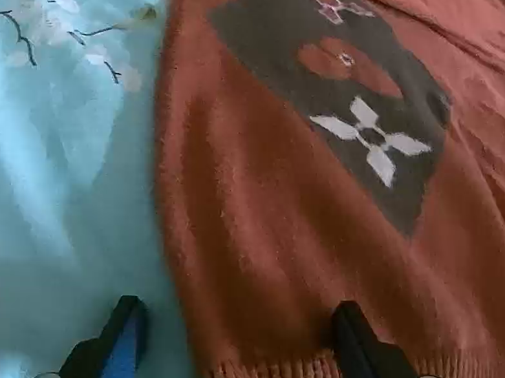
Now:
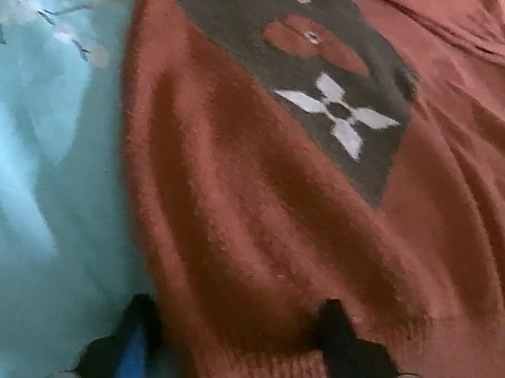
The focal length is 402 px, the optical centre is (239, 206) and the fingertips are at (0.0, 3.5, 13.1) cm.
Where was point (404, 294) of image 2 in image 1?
[433, 326]
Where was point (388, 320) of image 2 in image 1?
[417, 353]
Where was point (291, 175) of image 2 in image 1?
[324, 205]
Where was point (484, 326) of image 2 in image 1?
out of view
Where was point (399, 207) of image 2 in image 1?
[431, 235]
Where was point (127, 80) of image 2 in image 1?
[160, 105]
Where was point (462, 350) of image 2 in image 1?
out of view
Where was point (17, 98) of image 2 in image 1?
[48, 121]
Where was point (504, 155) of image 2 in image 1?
out of view
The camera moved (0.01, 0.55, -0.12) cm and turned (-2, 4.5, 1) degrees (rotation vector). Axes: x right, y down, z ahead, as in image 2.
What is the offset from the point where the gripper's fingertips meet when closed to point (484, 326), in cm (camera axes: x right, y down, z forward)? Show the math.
Match in image 1: out of view, so can't triangulate
Depth ≈ 16.8 cm
Right of the camera ≈ 12.3 cm
Down from the camera ≈ 6.0 cm
Offset = (right, down, depth) - fingertips = (12.3, 6.0, 16.8) - (0.0, 3.5, 13.1) = (12.3, 2.5, 3.7) cm
If I closed now, would that point be between the fingertips? no
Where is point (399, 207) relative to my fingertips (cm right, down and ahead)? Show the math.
Match in image 1: (431, 235)
Lens distortion: too large to triangulate
Depth ≈ 18.2 cm
Right of the camera ≈ 7.7 cm
Down from the camera ≈ 0.0 cm
Offset = (right, down, depth) - fingertips = (7.7, 0.0, 18.2) - (0.0, 3.5, 13.1) = (7.7, -3.5, 5.1) cm
If I closed now, would that point be between the fingertips? no
